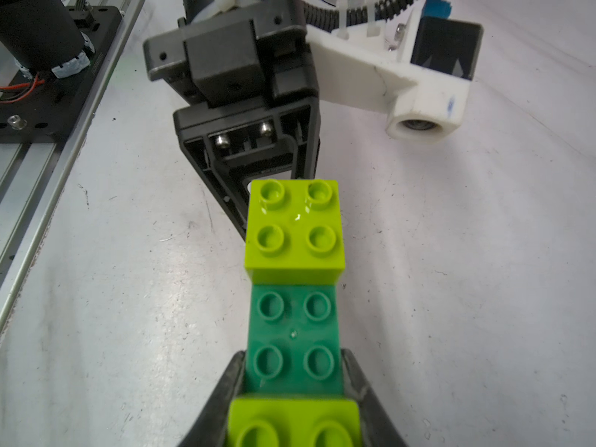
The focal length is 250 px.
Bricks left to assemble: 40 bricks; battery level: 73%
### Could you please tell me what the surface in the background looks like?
A pale, scuffed flat surface

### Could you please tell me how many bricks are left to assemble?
40 bricks

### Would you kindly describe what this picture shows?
Lime and green toy bricks are lined up between dark gripper jaws at the bottom and a black and white robotic mechanism at the top, above a pale surface.

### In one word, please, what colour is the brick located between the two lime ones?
Green

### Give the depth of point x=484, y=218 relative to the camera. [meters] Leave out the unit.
0.206

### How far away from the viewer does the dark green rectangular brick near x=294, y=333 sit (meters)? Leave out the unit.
0.083

